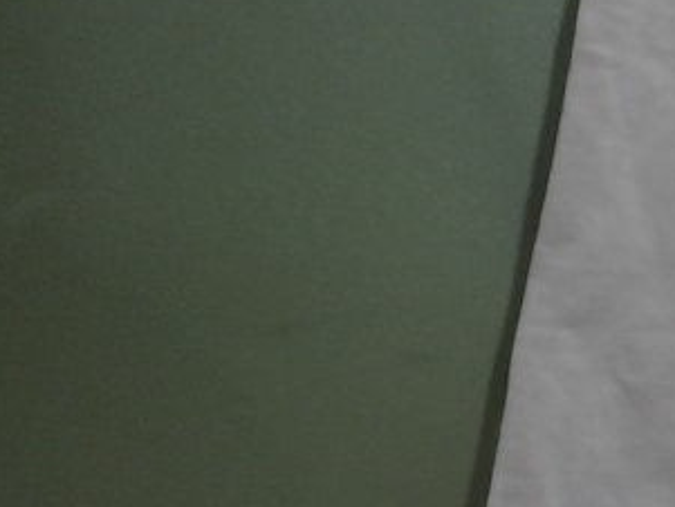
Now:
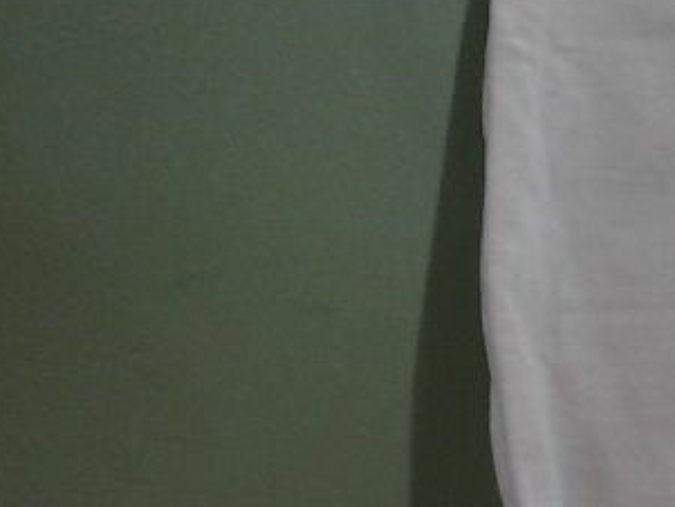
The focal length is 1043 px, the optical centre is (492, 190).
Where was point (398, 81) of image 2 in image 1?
[488, 91]
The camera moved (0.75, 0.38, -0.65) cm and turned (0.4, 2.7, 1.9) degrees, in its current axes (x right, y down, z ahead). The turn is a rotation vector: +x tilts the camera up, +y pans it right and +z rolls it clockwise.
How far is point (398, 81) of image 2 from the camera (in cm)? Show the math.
In image 1: (488, 91)
Lens distortion: small
Without the rotation = (488, 91) rotated by (-0.4, -2.7, -1.9) degrees = (436, 99)
Parallax in x = 436 − 398 = 38 px
Pixels from centre = 436 − 492 = -56 px
Depth = (focal length × move right − pixels from centre × move ahead) ÷ parallax = (1043 × 0.75 − (-56) × (-0.65)) ÷ 38 = (782.25 − 36.4) ÷ 38 = 745.85 ÷ 38 = 19.6 cm
